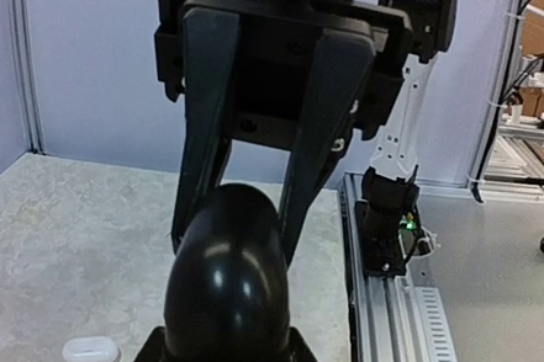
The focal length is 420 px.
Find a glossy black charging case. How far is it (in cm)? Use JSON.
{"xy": [227, 296], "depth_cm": 7.0}
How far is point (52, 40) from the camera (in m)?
0.870
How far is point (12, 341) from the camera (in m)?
0.444
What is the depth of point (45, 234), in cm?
65.3
